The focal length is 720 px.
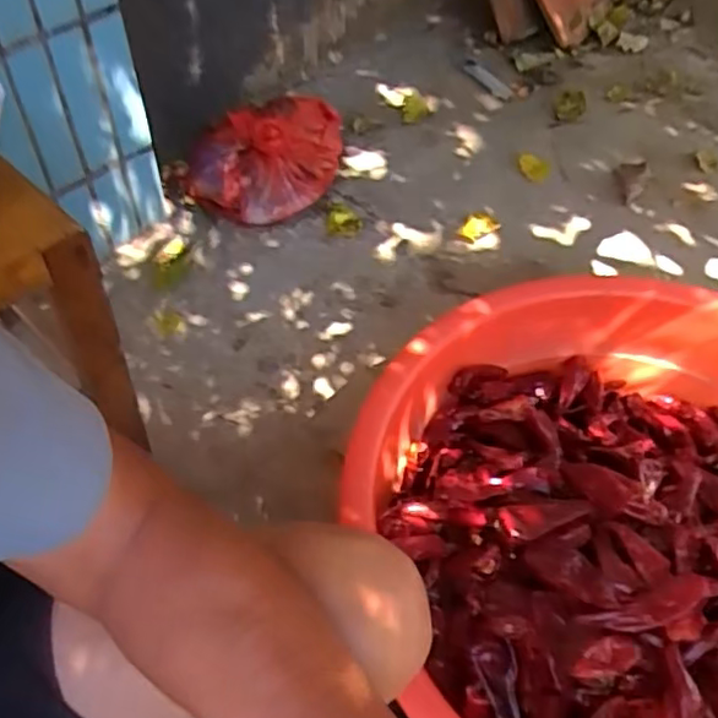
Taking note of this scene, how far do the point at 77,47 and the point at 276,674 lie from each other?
2.820ft

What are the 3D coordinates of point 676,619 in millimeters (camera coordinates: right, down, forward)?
(240, 197, 552)

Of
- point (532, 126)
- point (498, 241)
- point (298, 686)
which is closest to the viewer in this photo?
point (298, 686)

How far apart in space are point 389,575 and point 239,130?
3.035 ft

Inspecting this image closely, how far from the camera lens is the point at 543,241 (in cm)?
112.3

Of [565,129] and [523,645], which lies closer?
[523,645]

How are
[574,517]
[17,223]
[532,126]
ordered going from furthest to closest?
[532,126] → [574,517] → [17,223]

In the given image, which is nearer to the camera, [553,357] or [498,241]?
[553,357]

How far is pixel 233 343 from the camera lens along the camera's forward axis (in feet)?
3.373

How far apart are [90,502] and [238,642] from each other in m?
0.082

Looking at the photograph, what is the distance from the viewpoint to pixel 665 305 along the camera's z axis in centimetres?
82.4

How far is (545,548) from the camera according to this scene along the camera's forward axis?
615 millimetres

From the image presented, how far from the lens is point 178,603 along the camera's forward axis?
29.6 cm

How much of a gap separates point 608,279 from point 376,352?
33.4 cm

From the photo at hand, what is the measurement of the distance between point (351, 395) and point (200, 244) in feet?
1.180

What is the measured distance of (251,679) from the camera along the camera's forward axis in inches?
10.94

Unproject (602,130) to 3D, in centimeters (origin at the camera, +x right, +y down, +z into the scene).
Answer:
(42.3, -39.8, 127.6)

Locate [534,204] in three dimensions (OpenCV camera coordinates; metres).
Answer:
(0.274, -0.242, 1.141)

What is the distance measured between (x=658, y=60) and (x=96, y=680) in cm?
146.5

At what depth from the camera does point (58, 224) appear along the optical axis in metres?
0.563

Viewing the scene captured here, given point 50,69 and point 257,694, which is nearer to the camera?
point 257,694

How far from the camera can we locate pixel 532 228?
1.125 metres

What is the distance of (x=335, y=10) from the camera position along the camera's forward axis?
1324 mm
